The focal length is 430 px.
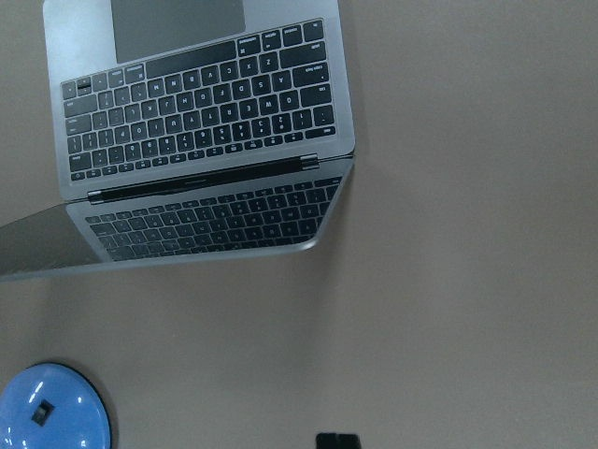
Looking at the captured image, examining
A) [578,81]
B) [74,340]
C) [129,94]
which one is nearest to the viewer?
[578,81]

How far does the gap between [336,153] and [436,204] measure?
93 millimetres

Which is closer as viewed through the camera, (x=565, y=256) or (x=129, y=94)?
(x=565, y=256)

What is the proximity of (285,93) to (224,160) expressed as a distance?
0.265 ft

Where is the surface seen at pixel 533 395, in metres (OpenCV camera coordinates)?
(0.183, 0.135, 0.337)

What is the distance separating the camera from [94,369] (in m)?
0.439

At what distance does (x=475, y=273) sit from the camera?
348mm

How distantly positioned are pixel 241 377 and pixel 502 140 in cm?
30.4

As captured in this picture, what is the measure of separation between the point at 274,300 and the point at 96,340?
19.5cm

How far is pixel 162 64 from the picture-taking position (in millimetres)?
408

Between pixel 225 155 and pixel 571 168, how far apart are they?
28.3cm

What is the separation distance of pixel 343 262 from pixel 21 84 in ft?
1.281

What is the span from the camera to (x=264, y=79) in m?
0.382

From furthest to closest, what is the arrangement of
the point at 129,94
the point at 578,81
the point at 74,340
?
the point at 74,340
the point at 129,94
the point at 578,81

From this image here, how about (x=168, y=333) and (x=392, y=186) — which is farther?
(x=168, y=333)

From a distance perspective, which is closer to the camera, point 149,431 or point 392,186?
point 392,186

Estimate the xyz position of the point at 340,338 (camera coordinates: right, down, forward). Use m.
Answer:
(0.035, 0.100, 0.375)

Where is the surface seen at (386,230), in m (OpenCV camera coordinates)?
(0.073, 0.006, 0.365)

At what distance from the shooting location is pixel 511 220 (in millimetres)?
341

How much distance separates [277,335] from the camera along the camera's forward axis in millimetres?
390

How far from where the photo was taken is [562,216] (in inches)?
13.06

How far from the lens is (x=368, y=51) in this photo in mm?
368

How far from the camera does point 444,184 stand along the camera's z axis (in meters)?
0.353
